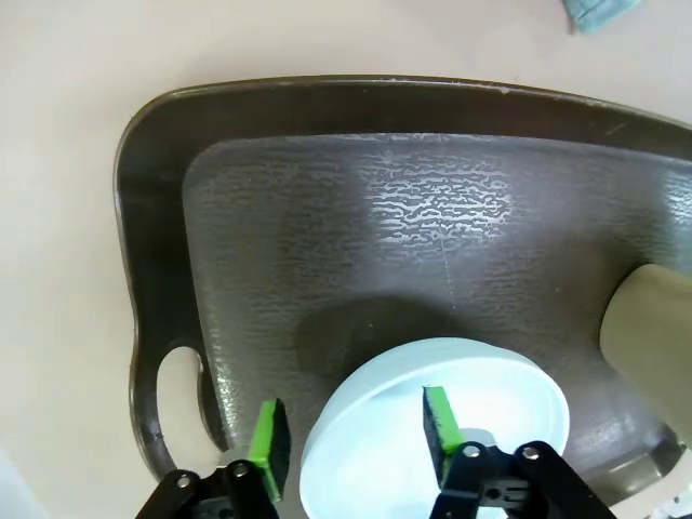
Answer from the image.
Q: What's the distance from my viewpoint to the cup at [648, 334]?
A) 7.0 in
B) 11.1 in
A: A
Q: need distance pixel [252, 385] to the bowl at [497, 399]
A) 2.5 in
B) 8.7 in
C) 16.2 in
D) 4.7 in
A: D
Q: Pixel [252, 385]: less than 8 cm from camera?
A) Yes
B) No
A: B
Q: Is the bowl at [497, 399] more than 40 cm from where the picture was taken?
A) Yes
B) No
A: B
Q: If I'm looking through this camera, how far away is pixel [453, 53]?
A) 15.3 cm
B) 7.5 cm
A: A
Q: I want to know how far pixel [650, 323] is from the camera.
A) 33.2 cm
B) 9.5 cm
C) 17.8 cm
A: C
